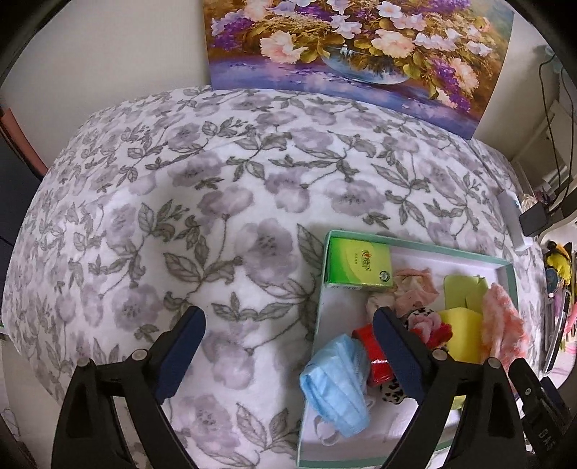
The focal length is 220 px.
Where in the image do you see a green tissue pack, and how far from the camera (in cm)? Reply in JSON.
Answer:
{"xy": [357, 266], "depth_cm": 19.9}

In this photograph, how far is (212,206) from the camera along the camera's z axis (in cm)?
25.4

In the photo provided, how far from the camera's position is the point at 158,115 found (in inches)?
13.59

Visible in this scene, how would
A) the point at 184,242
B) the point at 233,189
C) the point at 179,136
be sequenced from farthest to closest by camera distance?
the point at 179,136 > the point at 233,189 > the point at 184,242

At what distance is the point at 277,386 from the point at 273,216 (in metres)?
0.180

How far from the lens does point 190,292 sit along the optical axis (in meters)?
0.214

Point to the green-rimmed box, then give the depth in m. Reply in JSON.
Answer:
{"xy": [418, 244], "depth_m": 0.207}

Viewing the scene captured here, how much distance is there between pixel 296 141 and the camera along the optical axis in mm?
288

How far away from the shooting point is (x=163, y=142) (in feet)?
1.006

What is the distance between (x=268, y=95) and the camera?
0.355 metres

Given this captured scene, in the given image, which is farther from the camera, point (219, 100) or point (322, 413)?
point (219, 100)

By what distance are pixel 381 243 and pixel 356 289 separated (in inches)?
2.12

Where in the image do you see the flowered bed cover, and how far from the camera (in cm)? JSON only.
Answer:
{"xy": [216, 202], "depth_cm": 25.7}

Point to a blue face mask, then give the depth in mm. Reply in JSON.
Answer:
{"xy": [337, 386], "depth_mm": 139}

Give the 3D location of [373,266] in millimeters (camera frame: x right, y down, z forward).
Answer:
(81, 18, 199)

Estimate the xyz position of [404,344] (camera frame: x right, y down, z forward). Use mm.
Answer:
(49, 40, 77)

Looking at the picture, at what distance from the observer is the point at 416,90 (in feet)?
0.972

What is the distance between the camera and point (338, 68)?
304mm

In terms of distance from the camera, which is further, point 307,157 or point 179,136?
point 179,136

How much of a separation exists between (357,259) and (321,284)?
44 mm

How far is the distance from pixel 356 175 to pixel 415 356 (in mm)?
252
